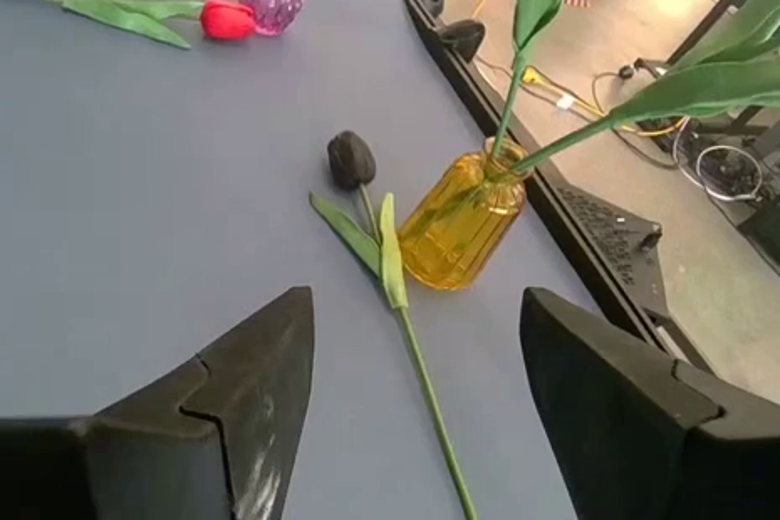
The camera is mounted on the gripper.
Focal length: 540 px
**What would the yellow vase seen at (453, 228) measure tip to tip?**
roughly 117 millimeters

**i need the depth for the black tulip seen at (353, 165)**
roughly 414 millimeters

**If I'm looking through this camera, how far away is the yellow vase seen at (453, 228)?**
roughly 373 millimeters

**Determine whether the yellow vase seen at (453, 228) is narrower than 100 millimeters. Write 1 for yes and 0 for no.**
1

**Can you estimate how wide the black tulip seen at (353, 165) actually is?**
roughly 34 millimeters

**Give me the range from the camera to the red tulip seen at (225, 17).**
roughly 484 millimeters

